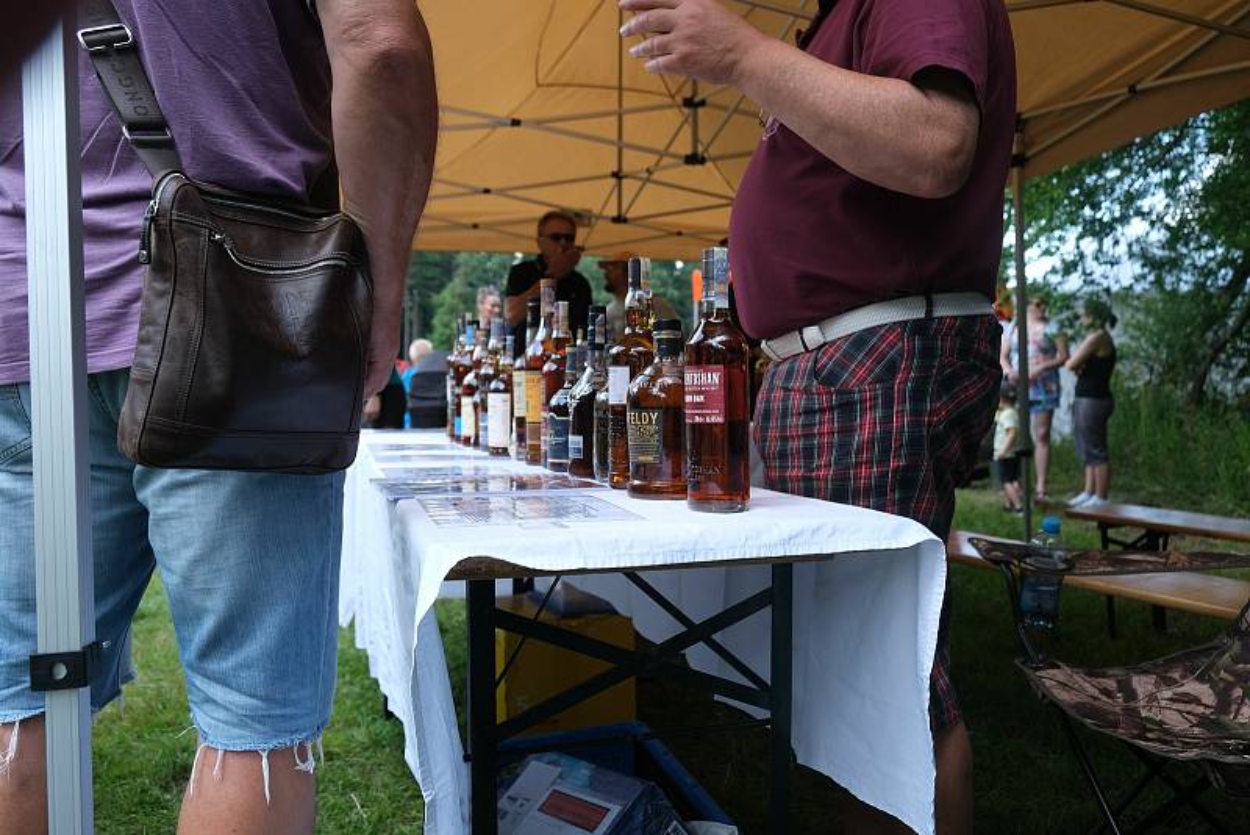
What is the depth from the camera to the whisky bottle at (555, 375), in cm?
208.0
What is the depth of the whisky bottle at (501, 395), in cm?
234.0
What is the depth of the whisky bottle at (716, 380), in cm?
123.9
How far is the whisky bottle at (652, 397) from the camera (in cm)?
138.4
